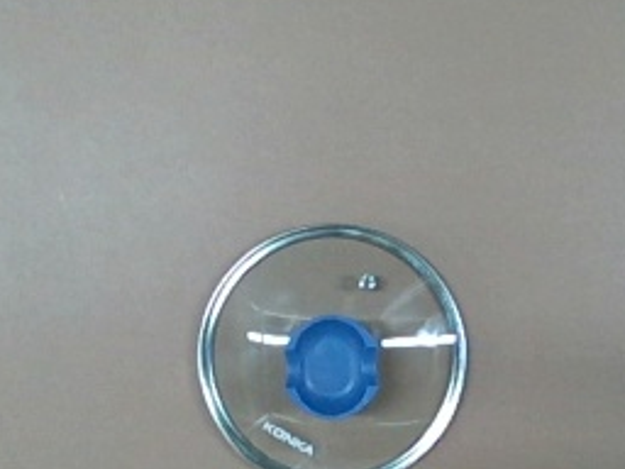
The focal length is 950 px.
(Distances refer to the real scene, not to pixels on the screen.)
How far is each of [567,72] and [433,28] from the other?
0.090m

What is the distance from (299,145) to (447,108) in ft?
0.322

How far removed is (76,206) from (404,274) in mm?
215

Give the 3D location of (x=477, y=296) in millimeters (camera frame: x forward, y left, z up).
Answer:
(614, -107, -41)

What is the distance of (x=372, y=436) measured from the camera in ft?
1.995

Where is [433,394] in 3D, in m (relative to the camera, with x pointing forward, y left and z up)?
(0.608, -0.079, -0.105)

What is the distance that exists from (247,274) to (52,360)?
0.139 metres

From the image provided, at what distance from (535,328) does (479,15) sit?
0.665 ft

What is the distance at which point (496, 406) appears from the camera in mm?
610

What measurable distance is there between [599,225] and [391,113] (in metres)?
0.153

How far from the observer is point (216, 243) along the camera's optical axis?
617 millimetres

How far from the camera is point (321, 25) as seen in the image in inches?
24.52

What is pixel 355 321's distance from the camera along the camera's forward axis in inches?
24.06

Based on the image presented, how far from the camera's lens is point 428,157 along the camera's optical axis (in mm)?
618

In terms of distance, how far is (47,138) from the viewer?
0.622 metres

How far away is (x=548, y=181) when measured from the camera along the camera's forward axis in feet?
2.023

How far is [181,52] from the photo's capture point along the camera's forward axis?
24.53 inches

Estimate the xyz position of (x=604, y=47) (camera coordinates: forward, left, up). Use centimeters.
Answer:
(62.0, -18.7, 11.8)
